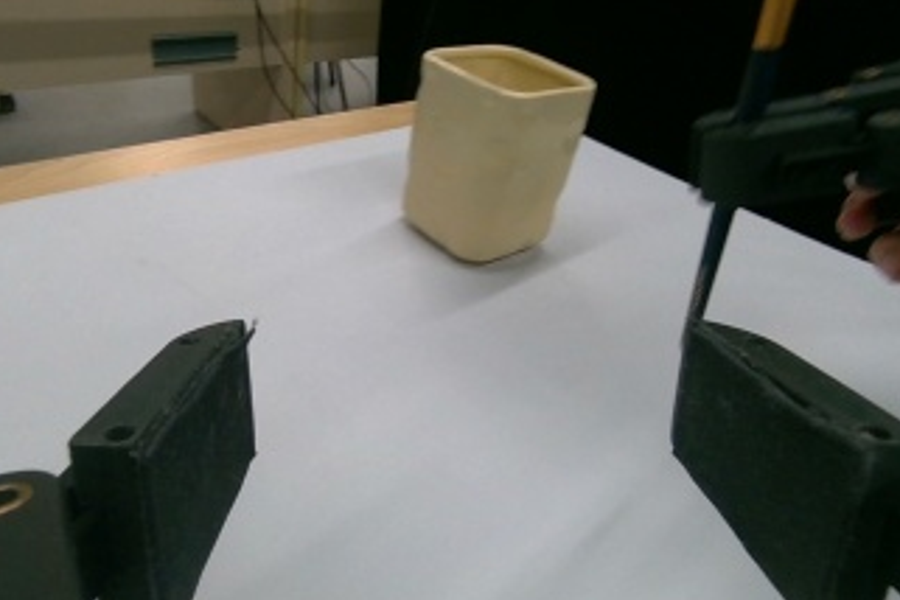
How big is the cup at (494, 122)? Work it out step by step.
Physical size ~ 14.1 cm
Endpoints: (454, 257), (517, 47)
Apparent size = sqrt((517 - 454)**2 + (257 - 47)**2) = 219 px
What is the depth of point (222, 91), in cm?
188.2
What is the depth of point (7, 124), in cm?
177.3
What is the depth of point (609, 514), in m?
0.246
